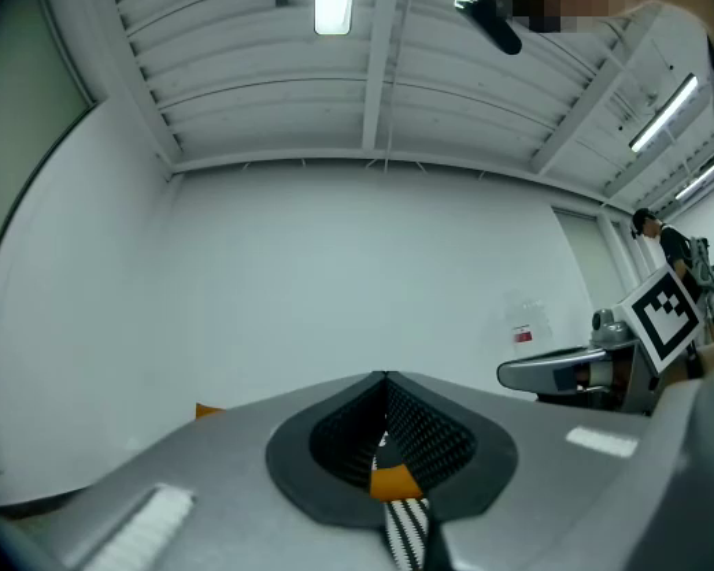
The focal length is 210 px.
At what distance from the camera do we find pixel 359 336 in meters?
1.197

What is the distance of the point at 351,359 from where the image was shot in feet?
3.768

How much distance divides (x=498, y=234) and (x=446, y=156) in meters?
0.823

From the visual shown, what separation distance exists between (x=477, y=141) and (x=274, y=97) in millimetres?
1767

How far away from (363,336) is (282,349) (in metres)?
0.476

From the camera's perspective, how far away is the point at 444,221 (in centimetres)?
150.6

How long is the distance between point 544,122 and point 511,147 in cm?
41.4

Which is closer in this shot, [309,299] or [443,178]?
[309,299]

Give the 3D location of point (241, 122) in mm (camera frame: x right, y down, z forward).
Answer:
(-980, -1312, 1323)

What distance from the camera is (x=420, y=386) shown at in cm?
9.4

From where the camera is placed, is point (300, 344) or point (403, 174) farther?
point (403, 174)

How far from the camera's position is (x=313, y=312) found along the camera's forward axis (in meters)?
1.234

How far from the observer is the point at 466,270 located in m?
1.360

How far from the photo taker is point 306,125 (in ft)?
4.634

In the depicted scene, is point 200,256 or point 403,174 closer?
point 200,256

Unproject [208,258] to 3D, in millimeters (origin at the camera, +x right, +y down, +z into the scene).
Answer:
(-1063, -186, 1331)

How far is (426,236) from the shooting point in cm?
144.9

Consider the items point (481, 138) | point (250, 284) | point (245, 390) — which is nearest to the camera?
point (245, 390)

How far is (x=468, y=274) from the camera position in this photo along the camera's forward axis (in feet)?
4.426

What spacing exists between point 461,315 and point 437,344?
0.260 meters

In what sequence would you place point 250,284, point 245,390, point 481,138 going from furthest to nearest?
point 481,138 → point 250,284 → point 245,390

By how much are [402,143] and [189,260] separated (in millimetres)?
1935

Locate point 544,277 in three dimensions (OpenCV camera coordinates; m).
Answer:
(1.614, -0.058, 1.366)
